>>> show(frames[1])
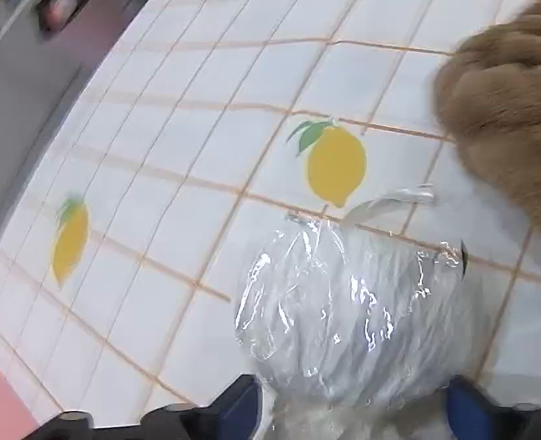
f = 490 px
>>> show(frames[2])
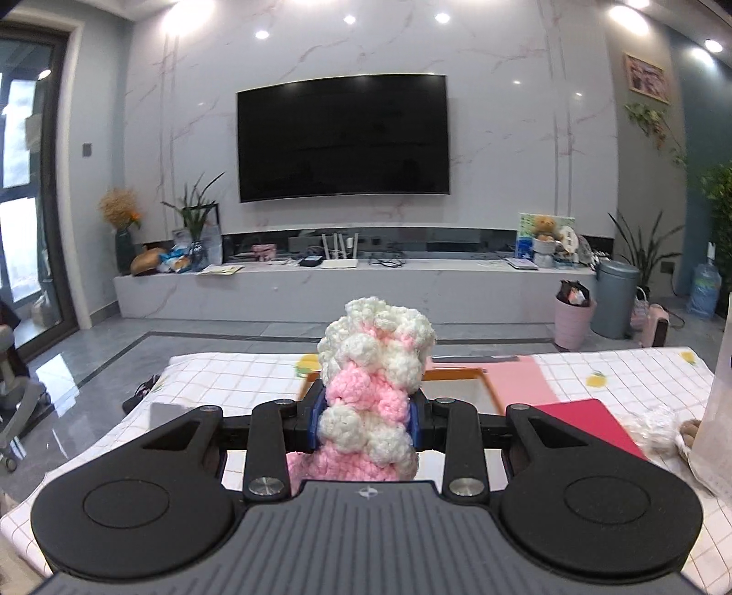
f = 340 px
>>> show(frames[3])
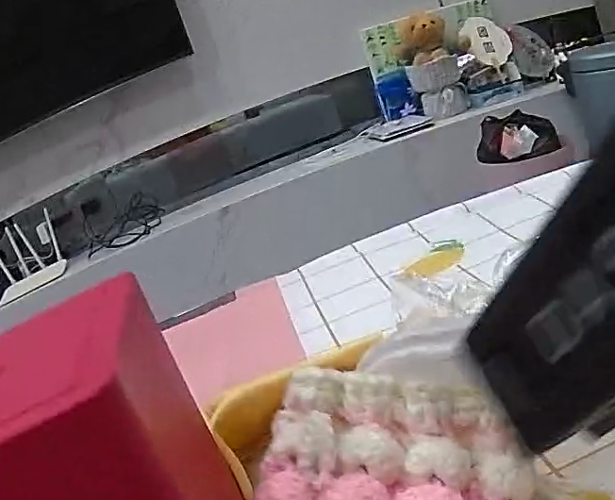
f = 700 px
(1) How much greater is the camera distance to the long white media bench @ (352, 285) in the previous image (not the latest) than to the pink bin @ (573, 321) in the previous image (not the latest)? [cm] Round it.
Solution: Estimated 42 cm.
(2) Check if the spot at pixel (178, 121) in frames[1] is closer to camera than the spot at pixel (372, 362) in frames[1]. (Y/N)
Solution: N
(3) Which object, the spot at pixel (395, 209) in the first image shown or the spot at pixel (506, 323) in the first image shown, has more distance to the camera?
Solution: The spot at pixel (395, 209) in the first image shown is further.
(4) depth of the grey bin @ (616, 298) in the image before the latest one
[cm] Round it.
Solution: It's roughly 148 cm from the lens.
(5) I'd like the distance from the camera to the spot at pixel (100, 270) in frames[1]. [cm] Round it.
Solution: 28 cm from the camera.
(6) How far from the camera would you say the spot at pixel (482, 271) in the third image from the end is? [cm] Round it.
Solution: Looks like 16 cm.
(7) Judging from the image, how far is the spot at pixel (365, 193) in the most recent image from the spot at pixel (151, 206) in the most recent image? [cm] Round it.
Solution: Just about 61 cm.
